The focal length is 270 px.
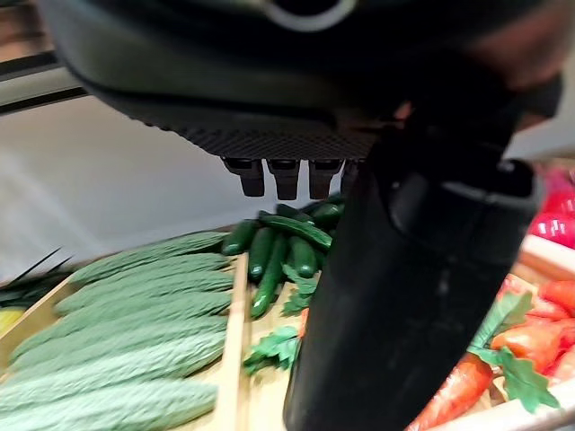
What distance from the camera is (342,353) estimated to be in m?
0.066

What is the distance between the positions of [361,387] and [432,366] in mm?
18

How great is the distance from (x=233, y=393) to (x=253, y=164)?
0.691 ft

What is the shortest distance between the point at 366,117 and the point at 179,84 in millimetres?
36

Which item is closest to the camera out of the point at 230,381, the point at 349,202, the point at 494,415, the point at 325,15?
the point at 325,15

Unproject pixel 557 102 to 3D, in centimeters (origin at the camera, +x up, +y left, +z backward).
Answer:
(2.3, -4.7, -5.0)

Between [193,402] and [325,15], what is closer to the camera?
[325,15]

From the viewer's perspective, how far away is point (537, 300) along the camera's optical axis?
273mm

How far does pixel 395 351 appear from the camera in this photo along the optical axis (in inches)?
2.39

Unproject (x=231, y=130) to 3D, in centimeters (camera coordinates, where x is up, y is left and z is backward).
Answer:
(2.3, 1.7, -6.7)

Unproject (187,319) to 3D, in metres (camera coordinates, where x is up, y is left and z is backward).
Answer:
(-0.121, 0.148, -0.358)

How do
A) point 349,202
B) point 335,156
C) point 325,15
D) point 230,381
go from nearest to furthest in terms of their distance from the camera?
point 325,15, point 349,202, point 335,156, point 230,381

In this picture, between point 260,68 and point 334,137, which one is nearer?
point 260,68

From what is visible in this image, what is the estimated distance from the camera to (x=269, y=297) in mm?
386

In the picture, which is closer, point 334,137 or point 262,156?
point 334,137

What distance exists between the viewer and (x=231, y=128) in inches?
2.57

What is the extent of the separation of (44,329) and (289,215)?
450 mm

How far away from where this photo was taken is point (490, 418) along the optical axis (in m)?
0.190

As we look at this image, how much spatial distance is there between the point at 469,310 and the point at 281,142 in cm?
5.9

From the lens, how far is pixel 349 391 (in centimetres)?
7.0

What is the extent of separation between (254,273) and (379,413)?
374mm

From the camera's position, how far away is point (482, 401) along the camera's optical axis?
21.0cm

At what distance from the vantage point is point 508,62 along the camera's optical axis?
0.139 feet
